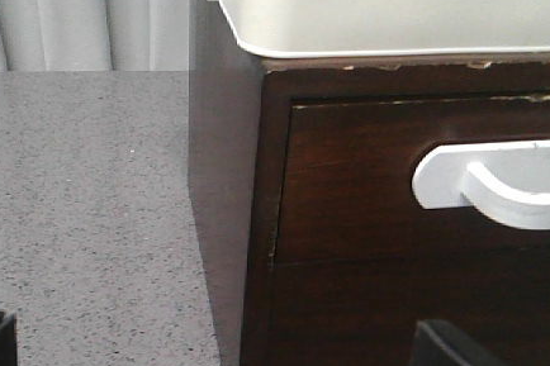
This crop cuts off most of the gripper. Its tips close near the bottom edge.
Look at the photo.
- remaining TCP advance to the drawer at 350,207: 15.0 cm
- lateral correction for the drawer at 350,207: Right
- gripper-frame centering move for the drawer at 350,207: 6.0 cm right; 3.2 cm down
